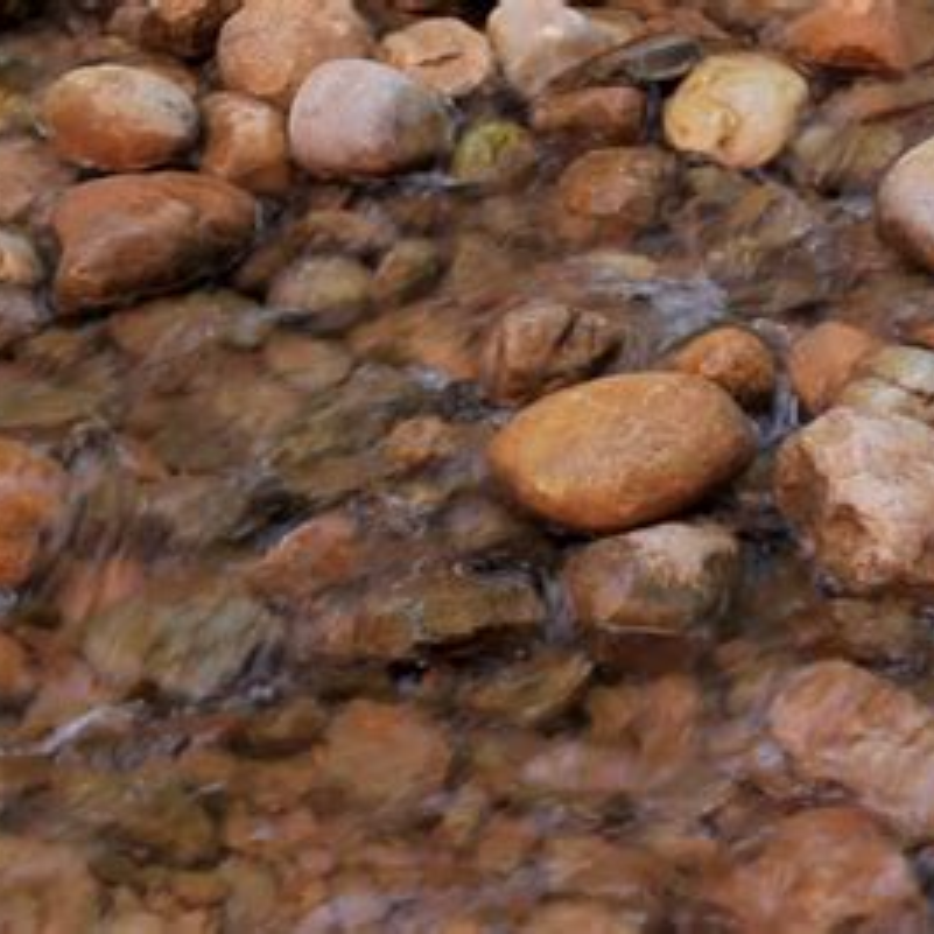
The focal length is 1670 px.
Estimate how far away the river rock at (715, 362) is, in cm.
254.1
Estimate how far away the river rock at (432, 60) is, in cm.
322.5
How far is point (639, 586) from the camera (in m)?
2.270
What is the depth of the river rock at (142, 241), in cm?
288.5
